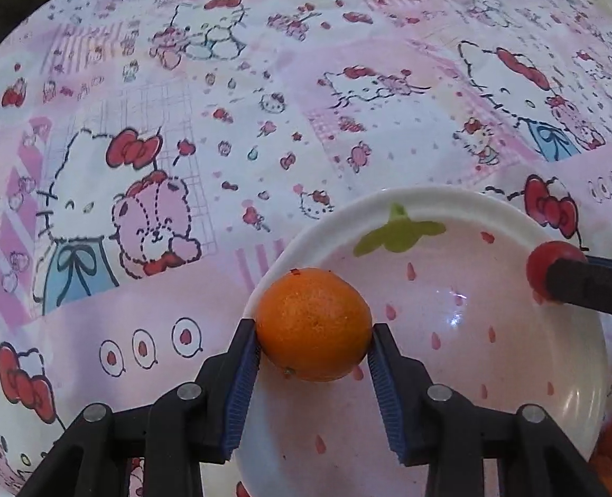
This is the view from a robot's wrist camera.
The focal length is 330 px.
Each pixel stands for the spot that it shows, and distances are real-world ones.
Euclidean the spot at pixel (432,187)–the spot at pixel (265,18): 22.7cm
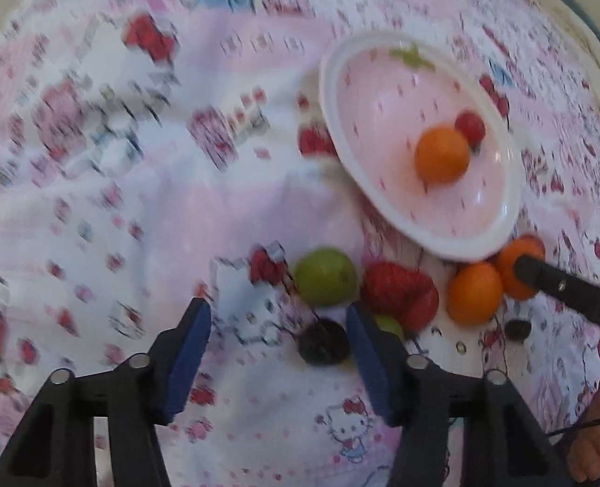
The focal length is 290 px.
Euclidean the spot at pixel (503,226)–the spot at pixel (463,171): 6.5cm
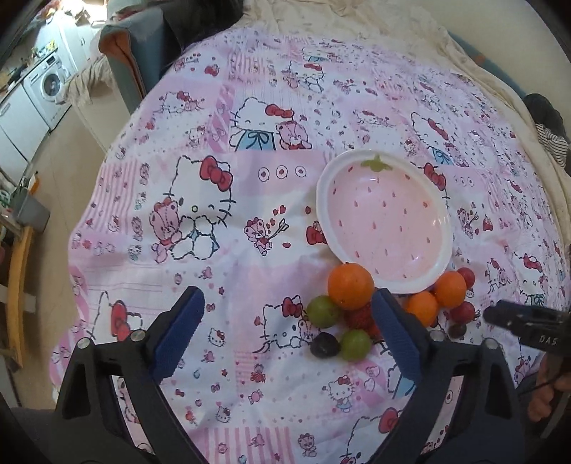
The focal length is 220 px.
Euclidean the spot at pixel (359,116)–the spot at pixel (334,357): 36.2cm
